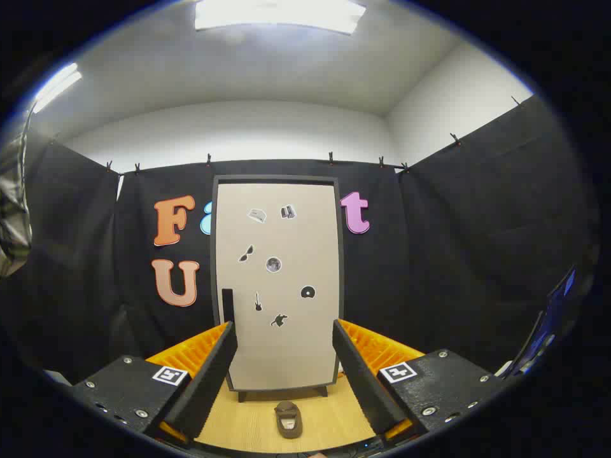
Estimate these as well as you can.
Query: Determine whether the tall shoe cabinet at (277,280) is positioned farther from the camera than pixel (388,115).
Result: No.
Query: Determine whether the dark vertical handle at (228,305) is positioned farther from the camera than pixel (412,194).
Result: No.
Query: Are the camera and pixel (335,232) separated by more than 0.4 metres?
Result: Yes.
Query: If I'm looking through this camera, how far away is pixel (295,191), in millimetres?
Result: 583 millimetres.
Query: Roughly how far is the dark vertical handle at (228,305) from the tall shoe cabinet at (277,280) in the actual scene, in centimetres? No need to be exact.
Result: 15 centimetres.
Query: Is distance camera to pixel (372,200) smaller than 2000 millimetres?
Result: Yes.
